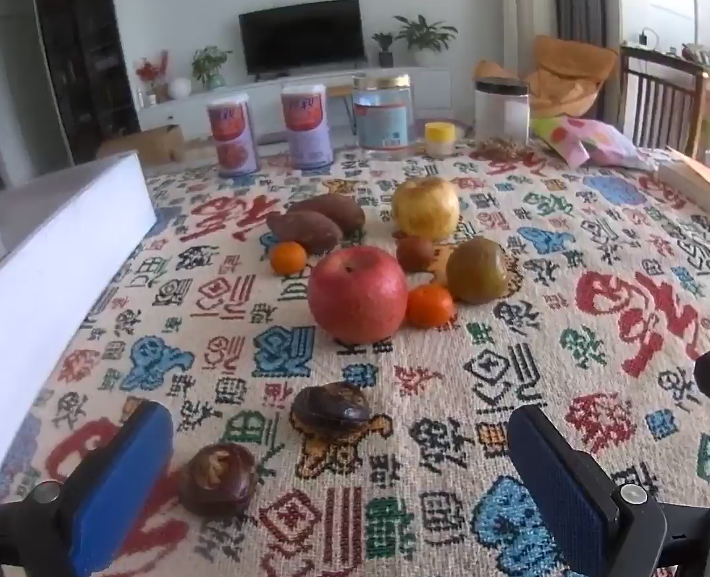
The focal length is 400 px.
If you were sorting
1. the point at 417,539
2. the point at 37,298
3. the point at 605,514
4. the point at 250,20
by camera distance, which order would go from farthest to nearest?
the point at 250,20 > the point at 37,298 > the point at 417,539 > the point at 605,514

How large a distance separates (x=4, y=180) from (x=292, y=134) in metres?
4.277

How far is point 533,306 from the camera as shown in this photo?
0.951 ft

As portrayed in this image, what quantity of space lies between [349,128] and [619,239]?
8.339 ft

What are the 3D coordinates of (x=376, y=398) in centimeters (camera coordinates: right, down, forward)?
(1.3, 6.5, 23.3)

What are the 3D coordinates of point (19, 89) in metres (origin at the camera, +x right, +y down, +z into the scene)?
(-3.449, -2.089, 2.731)

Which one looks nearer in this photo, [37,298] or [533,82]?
[37,298]

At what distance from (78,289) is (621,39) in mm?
2729

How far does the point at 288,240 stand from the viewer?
0.365 metres

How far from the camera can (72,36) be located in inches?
86.13

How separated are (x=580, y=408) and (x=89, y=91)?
362.2 centimetres

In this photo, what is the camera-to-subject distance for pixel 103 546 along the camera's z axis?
5.8 cm

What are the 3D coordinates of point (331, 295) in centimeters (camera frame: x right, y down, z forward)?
(-1.4, 0.4, 24.7)

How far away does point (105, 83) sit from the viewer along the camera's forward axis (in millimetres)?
2454

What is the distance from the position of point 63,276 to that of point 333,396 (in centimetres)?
26.5

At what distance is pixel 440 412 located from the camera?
0.728 ft

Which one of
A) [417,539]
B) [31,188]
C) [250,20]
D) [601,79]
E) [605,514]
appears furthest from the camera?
[250,20]

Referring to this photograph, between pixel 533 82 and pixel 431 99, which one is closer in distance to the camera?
pixel 533 82

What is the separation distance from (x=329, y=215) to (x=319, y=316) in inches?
6.01

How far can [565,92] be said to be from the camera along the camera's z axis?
1622 millimetres

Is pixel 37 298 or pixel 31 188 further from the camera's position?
pixel 31 188

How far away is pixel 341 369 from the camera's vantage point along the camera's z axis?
256 millimetres

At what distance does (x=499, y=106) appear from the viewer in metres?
0.514
